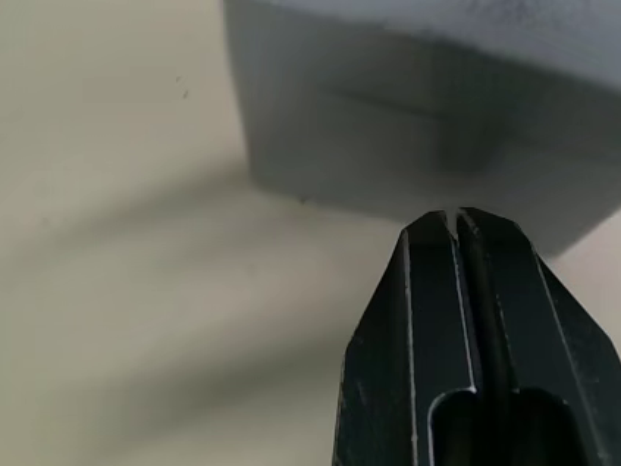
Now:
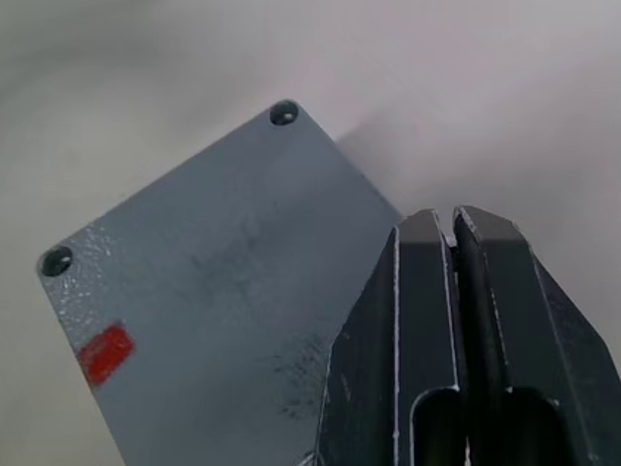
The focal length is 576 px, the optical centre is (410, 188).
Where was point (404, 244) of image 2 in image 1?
on the gripper
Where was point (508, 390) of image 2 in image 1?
on the gripper
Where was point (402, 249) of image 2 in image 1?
on the gripper
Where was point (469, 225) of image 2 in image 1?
on the gripper
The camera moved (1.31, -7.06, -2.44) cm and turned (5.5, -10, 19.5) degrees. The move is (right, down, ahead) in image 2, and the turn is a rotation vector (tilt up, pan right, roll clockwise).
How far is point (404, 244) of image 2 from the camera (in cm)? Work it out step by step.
In image 1: it moves with the camera, so can't triangulate
Estimated depth ≈ 8.9 cm
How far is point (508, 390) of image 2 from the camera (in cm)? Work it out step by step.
In image 1: it moves with the camera, so can't triangulate
Estimated depth ≈ 5.9 cm
